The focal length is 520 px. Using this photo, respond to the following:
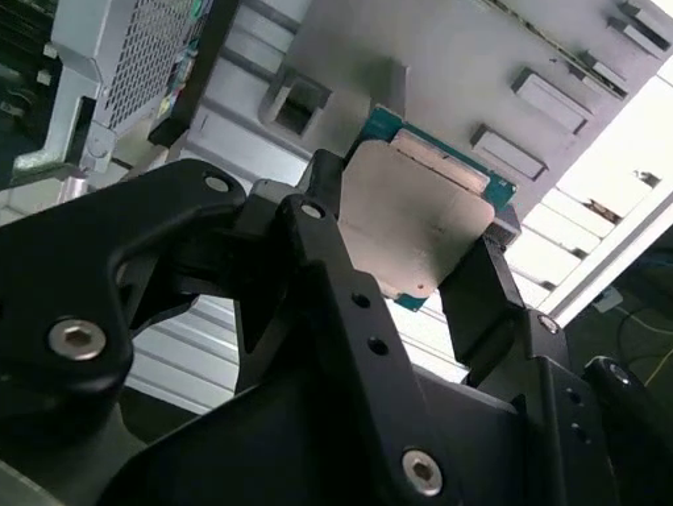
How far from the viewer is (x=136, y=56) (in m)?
0.250

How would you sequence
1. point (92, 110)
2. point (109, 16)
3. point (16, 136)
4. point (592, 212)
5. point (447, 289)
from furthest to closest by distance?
point (592, 212) → point (16, 136) → point (92, 110) → point (109, 16) → point (447, 289)

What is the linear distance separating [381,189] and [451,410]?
2.78 inches

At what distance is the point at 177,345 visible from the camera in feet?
1.743

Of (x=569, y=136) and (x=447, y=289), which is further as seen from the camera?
(x=569, y=136)

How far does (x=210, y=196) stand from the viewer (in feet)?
0.336

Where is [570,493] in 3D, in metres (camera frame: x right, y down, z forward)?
(0.032, 0.033, 0.070)

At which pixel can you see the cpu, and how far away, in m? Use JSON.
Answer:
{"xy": [415, 212], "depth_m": 0.143}

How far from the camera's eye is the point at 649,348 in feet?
4.898

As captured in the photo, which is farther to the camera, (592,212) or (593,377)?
(592,212)

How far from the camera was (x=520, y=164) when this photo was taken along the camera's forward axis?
1.208 feet

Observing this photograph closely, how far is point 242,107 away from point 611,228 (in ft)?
1.001

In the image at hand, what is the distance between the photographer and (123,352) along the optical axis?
66 mm

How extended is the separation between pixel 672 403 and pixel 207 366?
5.449 ft

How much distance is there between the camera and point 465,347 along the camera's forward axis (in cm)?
13.4

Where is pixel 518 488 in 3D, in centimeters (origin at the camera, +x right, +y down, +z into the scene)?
(2.7, 3.5, 7.6)

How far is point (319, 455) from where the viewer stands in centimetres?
6.9

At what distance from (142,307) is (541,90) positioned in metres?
0.317
